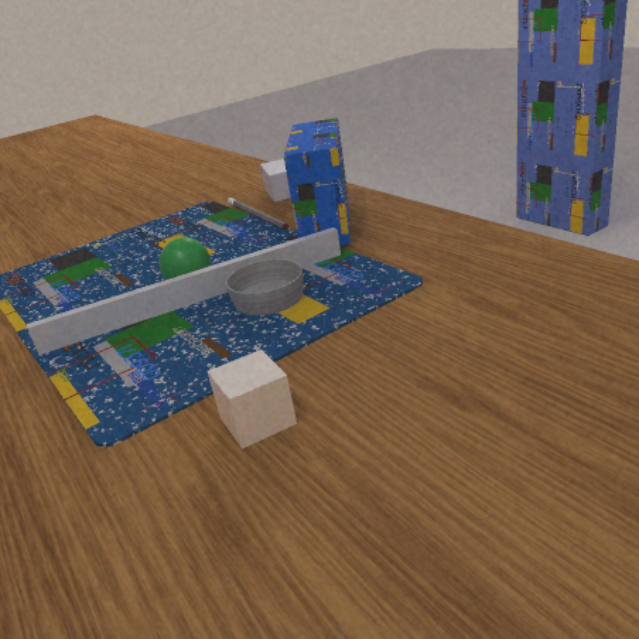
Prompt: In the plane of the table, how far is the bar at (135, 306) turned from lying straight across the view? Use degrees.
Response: 25

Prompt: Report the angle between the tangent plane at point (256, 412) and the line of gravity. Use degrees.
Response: 0

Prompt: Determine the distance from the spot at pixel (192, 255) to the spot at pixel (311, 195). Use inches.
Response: 5

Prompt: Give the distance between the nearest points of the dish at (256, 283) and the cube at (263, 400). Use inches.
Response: 4

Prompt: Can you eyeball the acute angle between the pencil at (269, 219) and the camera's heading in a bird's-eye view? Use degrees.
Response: 27

